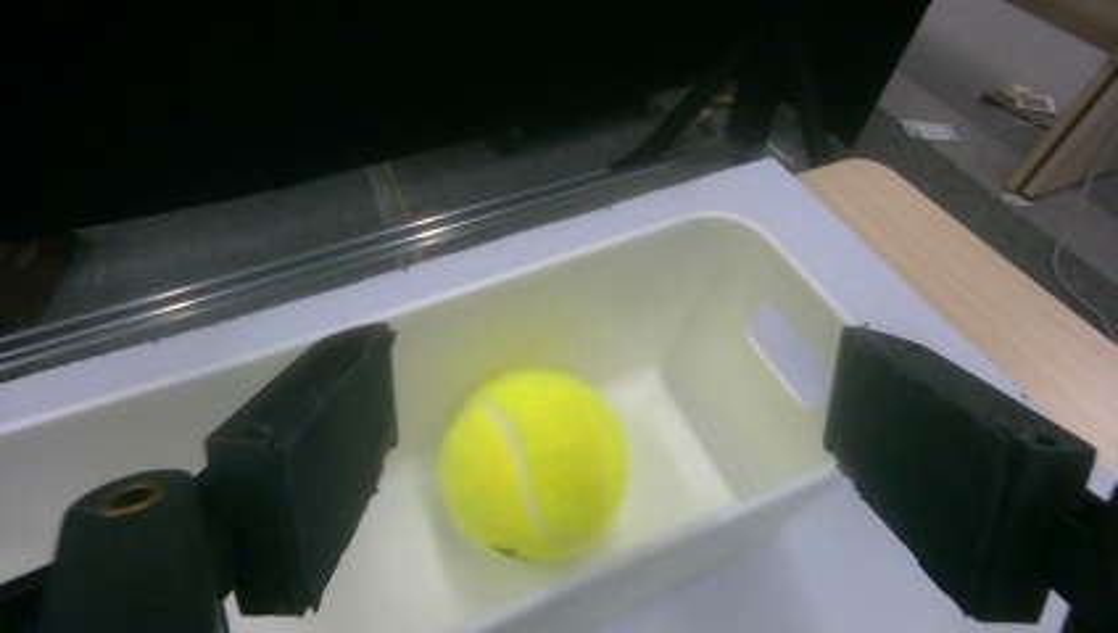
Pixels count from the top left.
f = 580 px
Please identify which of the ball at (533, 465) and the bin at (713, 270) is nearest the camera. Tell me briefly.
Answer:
The ball is closest.
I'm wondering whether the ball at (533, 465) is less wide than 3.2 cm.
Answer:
No.
